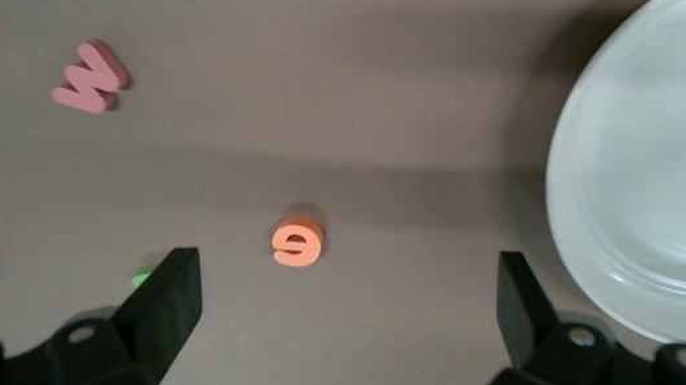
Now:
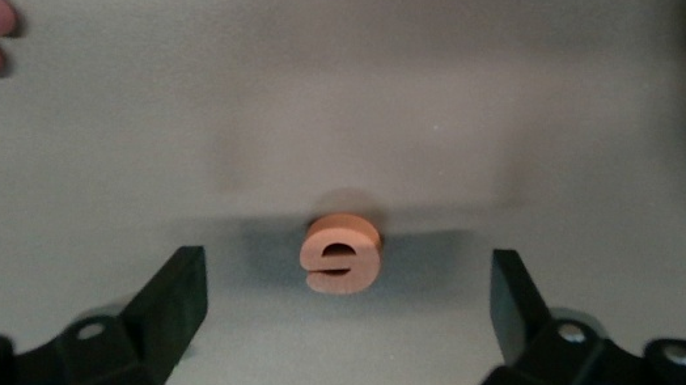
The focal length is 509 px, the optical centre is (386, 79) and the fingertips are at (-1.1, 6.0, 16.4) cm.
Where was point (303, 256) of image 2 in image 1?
[274, 240]
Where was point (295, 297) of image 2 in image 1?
[264, 266]
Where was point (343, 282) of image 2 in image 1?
[297, 258]
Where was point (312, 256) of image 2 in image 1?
[279, 240]
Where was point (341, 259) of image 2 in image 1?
[297, 244]
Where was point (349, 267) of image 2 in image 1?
[301, 249]
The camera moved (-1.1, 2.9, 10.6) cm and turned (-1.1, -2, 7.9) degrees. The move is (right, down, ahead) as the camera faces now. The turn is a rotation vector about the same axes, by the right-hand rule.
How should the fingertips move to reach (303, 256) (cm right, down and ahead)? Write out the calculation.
In image 1: (274, 240)
Lens distortion: small
Without the rotation = (274, 240) rotated by (1.1, 2, -7.9) degrees = (315, 241)
Disparity in y = 241 − 256 = -15 px
Pixels from centre = 241 − 79 = 162 px
Depth = (focal length × move down − pixels from centre × move ahead) ÷ disparity = (509 × 2.9 − 162 × 10.6) ÷ (-15) = (1476.1 − 1717.2) ÷ (-15) = -241.1 ÷ (-15) = 16.1 cm
Right of the camera = (x − centre x) × depth ÷ focal length = (303 − 386) × 16.1 ÷ 509 = -2.6 cm
Down from the camera = (y − centre y) × depth ÷ focal length = (256 − 79) × 16.1 ÷ 509 = 5.6 cm
From the fingertips = (right, down, depth) − fingertips = (-2.6, 5.6, 16.1) − (-1.1, 6.0, 16.4) = (-1.5, -0.4, -0.3) cm
Between the fingers? yes
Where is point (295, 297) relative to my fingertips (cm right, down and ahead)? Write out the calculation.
In image 1: (264, 266)
Lens distortion: small
Without the rotation = (264, 266) rotated by (1.1, 2, -7.9) degrees = (309, 267)
Disparity in y = 267 − 297 = -30 px
Pixels from centre = 267 − 79 = 188 px
Depth = (focal length × move down − pixels from centre × move ahead) ÷ disparity = (509 × 2.9 − 188 × 10.6) ÷ (-30) = (1476.1 − 1992.8) ÷ (-30) = -516.7 ÷ (-30) = 17.2 cm
Right of the camera = (x − centre x) × depth ÷ focal length = (295 − 386) × 17.2 ÷ 509 = -3.1 cm
Down from the camera = (y − centre y) × depth ÷ focal length = (297 − 79) × 17.2 ÷ 509 = 7.4 cm
From the fingertips = (right, down, depth) − fingertips = (-3.1, 7.4, 17.2) − (-1.1, 6.0, 16.4) = (-2.0, 1.4, 0.8) cm
Between the fingers? maybe
